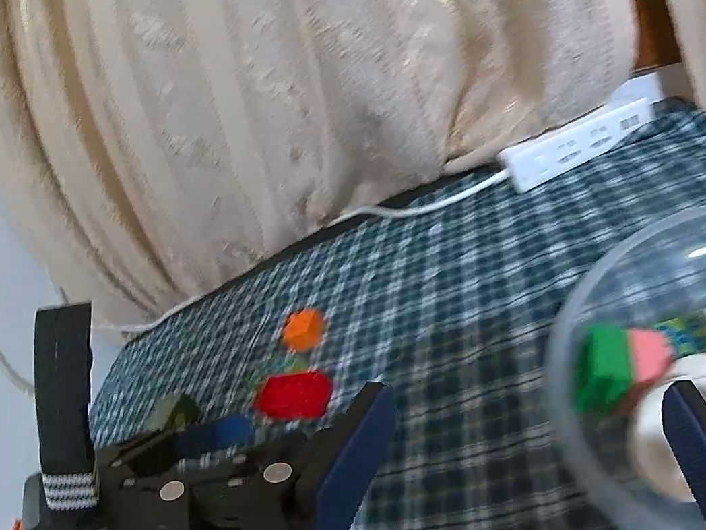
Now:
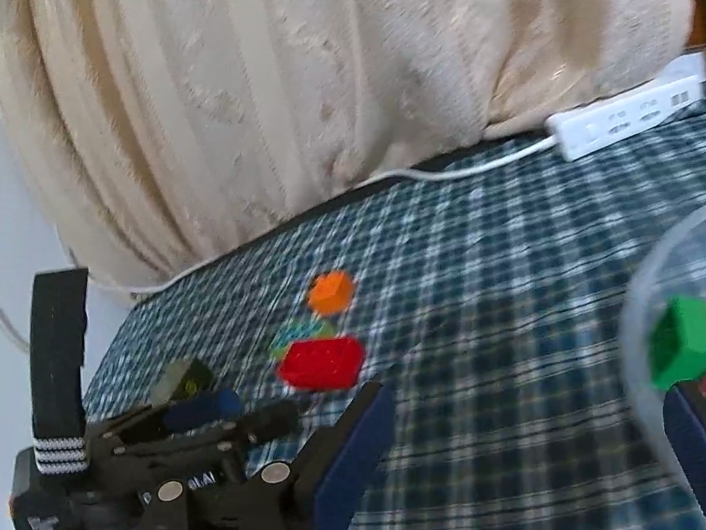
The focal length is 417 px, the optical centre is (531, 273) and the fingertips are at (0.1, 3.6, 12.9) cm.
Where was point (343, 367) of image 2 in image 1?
[313, 398]
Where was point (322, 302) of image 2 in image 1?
[295, 338]
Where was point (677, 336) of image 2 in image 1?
[589, 364]
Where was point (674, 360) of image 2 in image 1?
[586, 386]
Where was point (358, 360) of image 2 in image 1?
[326, 392]
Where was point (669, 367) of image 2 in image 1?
[583, 393]
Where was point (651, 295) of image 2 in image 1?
[579, 322]
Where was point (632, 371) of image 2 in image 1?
[556, 397]
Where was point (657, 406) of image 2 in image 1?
[576, 430]
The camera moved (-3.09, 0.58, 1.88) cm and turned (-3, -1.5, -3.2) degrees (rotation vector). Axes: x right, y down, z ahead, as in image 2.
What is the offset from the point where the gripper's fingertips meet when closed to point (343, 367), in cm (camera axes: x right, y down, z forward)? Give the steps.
Same point in image 1: (313, 398)
Lens distortion: too large to triangulate
Depth by eye ≈ 24.9 cm
Right of the camera ≈ -12.3 cm
Down from the camera ≈ 6.1 cm
From the fingertips = (right, down, depth) − fingertips = (-12.3, 6.1, 24.9) − (0.1, 3.6, 12.9) = (-12.4, 2.5, 12.0) cm
If I closed now, would that point be between the fingertips? no
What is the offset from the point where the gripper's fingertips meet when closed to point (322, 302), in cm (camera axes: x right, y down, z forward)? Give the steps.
Same point in image 1: (295, 338)
Lens distortion: too large to triangulate
Depth by eye ≈ 32.3 cm
Right of the camera ≈ -17.8 cm
Down from the camera ≈ 2.4 cm
From the fingertips = (right, down, depth) − fingertips = (-17.8, 2.4, 32.3) − (0.1, 3.6, 12.9) = (-17.9, -1.2, 19.4) cm
If I closed now, would that point be between the fingertips? no
